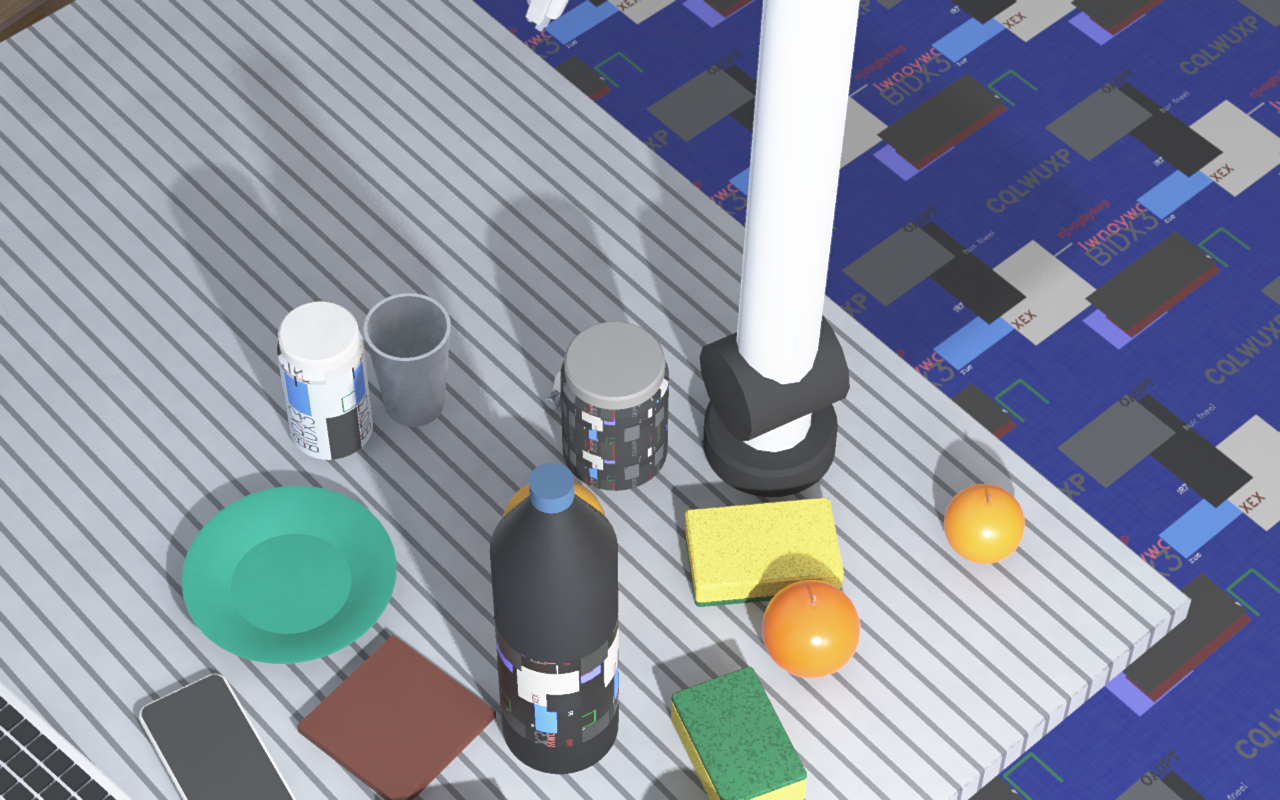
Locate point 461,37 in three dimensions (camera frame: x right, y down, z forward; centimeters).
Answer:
(-16.2, -33.0, 251.4)

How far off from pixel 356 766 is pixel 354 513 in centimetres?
22.5

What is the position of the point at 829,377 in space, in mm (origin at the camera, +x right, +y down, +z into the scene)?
(146, -17, 2131)

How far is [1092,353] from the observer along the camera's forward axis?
334.4cm

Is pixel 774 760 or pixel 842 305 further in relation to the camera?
pixel 842 305

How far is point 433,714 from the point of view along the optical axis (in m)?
2.068

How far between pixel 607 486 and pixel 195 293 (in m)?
0.406

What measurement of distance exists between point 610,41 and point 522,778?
1784 mm

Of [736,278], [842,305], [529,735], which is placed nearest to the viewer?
[529,735]

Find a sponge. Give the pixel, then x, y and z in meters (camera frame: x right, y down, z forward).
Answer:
[760,549], at (0.093, 0.116, 2.138)

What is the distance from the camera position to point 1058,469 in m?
3.238

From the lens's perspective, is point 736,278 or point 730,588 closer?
point 730,588

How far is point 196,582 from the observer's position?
2.133 metres

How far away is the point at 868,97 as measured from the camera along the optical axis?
3.602 metres

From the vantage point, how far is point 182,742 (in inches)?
80.90

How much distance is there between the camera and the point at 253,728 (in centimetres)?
206.3

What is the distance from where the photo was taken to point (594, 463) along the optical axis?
2175mm

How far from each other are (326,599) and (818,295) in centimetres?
45.0
